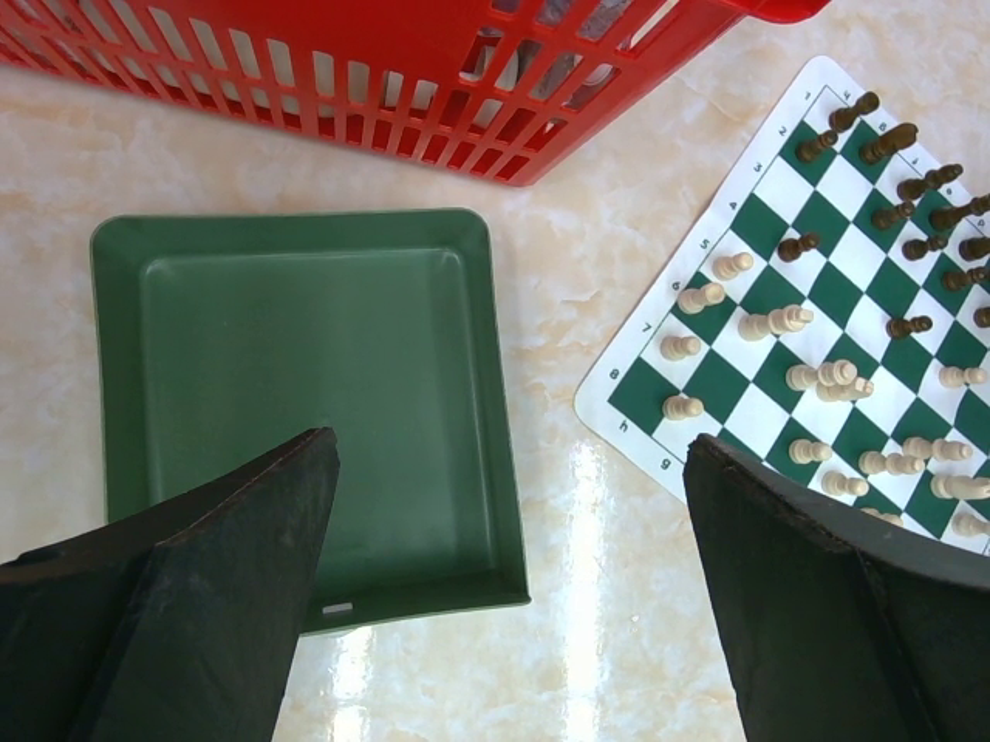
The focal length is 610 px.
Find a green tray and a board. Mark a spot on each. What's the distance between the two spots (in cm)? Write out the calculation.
Green tray: at (294, 356), depth ≈ 33.6 cm
Board: at (619, 410), depth ≈ 37.8 cm
Gap in the image plane ≈ 19.1 cm
Depth gap = 37.8 − 33.6 = 4.2 cm
Distance = √(gap in the image plane² + depth gap²) = √(19.1² + 4.2²) = 19.6 cm
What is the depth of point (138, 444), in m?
0.30
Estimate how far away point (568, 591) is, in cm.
36.0
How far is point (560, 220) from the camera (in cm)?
38.2
